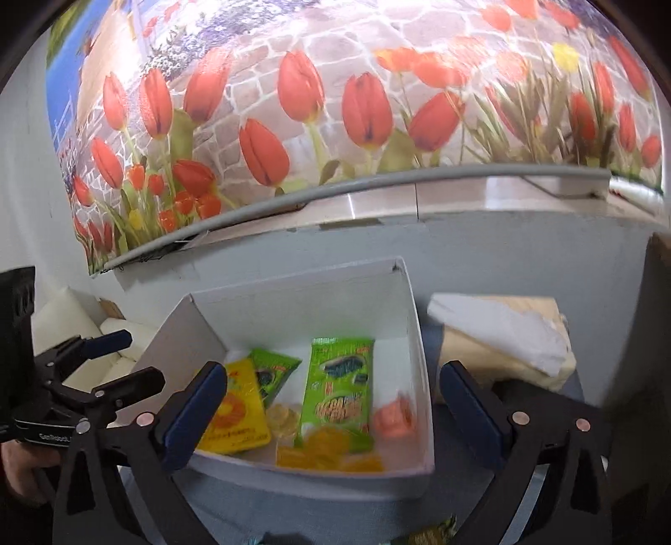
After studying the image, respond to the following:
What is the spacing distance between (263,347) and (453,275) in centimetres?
29.4

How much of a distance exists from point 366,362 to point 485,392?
8.34 inches

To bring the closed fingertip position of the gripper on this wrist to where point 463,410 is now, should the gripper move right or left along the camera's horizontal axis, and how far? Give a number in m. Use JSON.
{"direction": "right", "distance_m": 0.050}

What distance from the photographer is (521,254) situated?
28.8 cm

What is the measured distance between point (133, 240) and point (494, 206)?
2.205 ft

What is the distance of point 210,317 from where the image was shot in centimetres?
34.3

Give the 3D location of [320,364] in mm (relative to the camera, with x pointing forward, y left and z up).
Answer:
(301, 12, -89)

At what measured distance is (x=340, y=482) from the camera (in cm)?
11.0

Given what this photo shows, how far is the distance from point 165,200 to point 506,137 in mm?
535

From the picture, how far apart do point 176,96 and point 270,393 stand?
441mm

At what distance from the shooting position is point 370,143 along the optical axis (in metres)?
0.275

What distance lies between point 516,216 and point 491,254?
67mm

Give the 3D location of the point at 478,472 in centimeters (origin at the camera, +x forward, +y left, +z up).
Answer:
(16.0, -13.4, -16.5)

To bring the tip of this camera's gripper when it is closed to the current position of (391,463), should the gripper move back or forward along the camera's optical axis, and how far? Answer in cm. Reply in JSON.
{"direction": "forward", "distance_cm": 6.0}

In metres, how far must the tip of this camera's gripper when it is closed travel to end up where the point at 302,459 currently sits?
0.149

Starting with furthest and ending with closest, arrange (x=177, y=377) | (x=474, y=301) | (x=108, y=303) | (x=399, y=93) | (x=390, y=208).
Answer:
(x=108, y=303) → (x=390, y=208) → (x=177, y=377) → (x=399, y=93) → (x=474, y=301)

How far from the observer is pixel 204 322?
13.71 inches

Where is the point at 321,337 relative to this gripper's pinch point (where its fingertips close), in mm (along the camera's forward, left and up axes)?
(202, 13, -25)

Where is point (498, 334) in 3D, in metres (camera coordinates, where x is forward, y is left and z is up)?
(0.162, -0.126, -0.033)

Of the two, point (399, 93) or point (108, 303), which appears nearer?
point (399, 93)

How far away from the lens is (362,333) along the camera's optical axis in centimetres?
31.8

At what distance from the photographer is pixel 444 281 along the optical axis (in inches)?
13.95

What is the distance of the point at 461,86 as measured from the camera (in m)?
0.200

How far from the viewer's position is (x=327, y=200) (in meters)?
0.437

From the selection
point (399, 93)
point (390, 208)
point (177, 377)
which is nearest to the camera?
point (399, 93)

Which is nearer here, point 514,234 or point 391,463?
point 391,463

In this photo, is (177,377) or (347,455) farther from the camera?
(177,377)
